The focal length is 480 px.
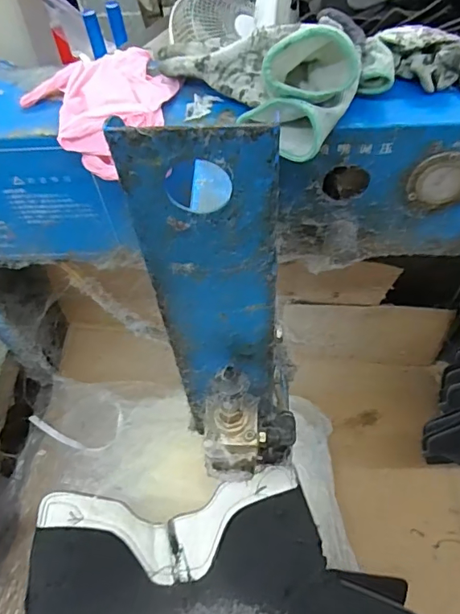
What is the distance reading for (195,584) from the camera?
0.405 m

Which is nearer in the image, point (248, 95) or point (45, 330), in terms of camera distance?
point (248, 95)

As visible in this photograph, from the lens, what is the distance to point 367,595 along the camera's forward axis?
38.3cm

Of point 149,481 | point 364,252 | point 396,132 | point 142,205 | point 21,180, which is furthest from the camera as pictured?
point 149,481

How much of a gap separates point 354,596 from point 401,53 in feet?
1.452

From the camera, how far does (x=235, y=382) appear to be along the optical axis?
26.4 centimetres

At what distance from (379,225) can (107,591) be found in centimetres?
39.8

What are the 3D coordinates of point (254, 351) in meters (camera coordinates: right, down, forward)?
(0.014, 0.026, 0.276)

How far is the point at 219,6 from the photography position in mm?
705

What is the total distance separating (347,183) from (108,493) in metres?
0.514

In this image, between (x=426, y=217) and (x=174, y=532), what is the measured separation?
0.371m

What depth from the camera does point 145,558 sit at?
41.1 cm

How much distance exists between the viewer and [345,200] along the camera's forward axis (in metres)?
0.434

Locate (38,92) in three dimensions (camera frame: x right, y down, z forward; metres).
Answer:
(-0.162, -0.181, 0.411)

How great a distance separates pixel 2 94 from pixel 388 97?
33.6 centimetres

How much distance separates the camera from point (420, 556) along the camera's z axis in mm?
594

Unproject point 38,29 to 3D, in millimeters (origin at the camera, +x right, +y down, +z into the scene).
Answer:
(-373, -539, 949)

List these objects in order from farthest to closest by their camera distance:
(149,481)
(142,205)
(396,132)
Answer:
(149,481)
(396,132)
(142,205)

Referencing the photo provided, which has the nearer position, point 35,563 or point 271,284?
point 271,284

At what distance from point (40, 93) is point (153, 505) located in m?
0.509

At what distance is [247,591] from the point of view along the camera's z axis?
1.326ft

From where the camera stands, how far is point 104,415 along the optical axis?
72.0cm

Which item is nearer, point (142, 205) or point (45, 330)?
point (142, 205)
